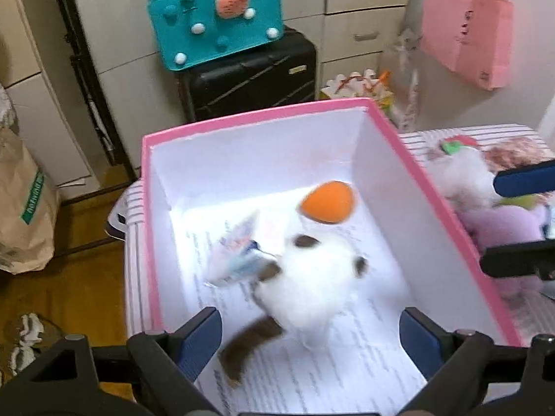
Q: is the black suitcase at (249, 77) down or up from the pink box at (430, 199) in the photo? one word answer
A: Up.
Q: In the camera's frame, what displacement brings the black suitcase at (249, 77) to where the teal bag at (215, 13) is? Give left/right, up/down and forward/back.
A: Left by 0.061 metres, up by 0.104 metres and back by 0.138 metres.
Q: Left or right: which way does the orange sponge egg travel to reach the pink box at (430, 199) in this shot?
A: Right.
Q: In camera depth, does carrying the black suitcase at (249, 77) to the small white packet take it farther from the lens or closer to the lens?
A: Closer.
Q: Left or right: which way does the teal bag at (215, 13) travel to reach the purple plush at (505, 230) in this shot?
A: Right.
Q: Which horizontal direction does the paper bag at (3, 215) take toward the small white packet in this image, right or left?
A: Right.
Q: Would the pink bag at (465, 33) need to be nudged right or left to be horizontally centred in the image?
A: Left.
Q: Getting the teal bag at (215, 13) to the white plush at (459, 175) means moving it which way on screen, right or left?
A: Right.
